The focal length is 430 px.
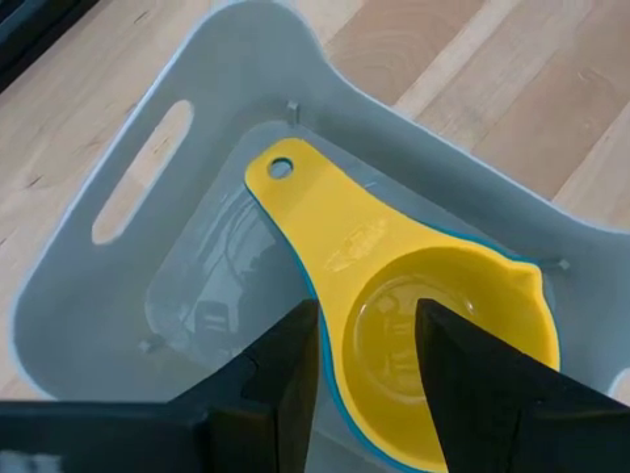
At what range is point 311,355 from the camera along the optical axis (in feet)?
0.281

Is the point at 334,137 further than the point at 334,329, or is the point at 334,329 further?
the point at 334,137

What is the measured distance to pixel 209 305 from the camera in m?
0.200

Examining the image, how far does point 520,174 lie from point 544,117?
3.5 cm

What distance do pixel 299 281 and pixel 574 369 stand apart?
5.15 inches

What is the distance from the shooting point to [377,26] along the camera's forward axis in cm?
22.2

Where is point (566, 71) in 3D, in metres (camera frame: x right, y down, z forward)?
(0.136, -0.089, 0.226)

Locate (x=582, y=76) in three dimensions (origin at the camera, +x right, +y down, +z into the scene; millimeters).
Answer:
(145, -87, 226)

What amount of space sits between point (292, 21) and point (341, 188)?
0.059 meters

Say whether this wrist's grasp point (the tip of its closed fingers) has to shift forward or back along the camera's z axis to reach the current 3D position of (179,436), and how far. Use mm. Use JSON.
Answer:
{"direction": "back", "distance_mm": 73}

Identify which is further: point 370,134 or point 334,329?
point 370,134

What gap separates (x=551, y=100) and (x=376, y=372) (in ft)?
0.561

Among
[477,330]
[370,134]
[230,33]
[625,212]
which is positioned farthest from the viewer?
[625,212]

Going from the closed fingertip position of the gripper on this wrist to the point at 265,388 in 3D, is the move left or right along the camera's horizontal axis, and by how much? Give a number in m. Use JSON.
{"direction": "left", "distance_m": 0.020}

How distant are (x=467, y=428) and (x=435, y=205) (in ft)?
0.494

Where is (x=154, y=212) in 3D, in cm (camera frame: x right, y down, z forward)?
(-6.8, -1.0, 18.2)

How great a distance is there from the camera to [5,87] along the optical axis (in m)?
0.207

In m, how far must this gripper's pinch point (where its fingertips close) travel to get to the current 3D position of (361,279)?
0.039

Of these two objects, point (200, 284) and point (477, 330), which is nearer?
point (477, 330)

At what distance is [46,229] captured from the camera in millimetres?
201

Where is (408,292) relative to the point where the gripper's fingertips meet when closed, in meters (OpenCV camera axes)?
(0.026, 0.003, 0.068)

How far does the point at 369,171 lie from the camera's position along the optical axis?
0.212 meters

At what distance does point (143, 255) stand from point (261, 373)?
13.7cm

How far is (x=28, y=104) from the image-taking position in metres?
0.207

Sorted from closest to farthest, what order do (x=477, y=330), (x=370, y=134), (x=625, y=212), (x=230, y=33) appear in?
(x=477, y=330) < (x=230, y=33) < (x=370, y=134) < (x=625, y=212)

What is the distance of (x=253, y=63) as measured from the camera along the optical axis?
0.524 feet

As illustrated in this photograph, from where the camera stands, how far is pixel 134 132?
13.0cm
